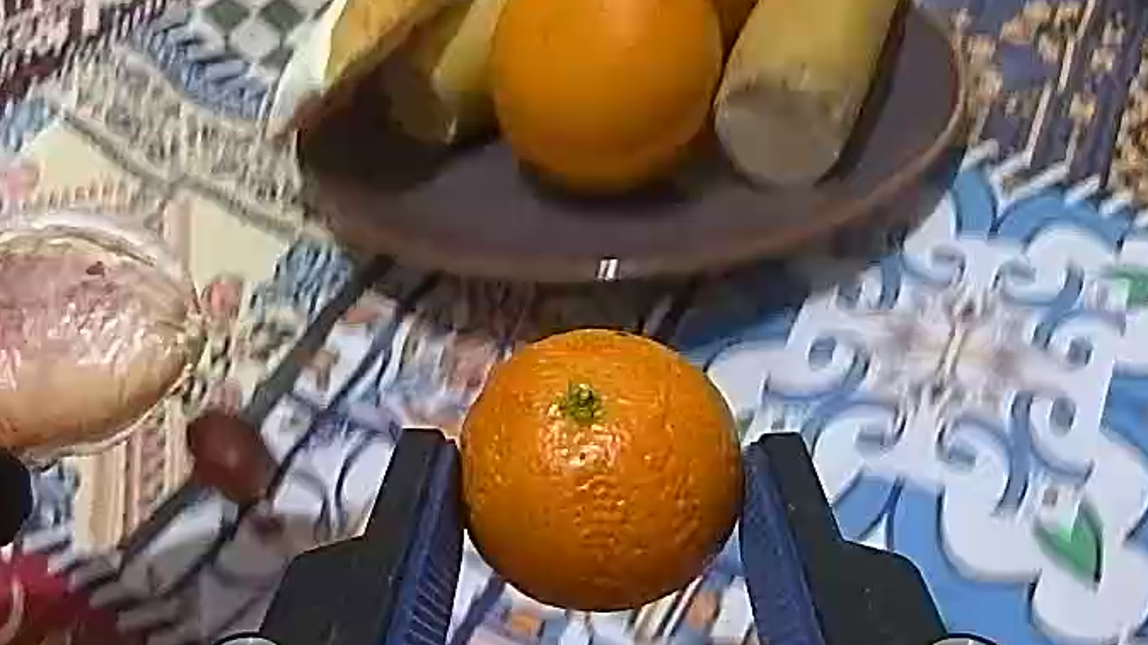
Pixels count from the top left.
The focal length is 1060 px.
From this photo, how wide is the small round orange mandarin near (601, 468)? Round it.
About 3 cm

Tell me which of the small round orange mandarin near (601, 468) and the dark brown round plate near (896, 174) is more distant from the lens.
The dark brown round plate

